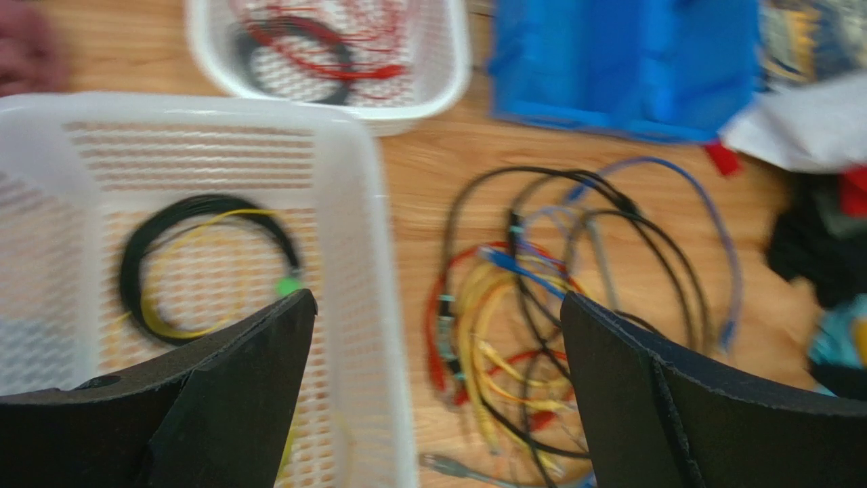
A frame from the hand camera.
Sideways, where's the white basket at 110,153 compared to the fingertips? Use cm. Format: JSON Use signs: + is right.
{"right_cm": -25.1}

What distance along the pointing axis separates the jaws from the white basket at 110,153? Use cm. Format: JSON
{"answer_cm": 18.4}

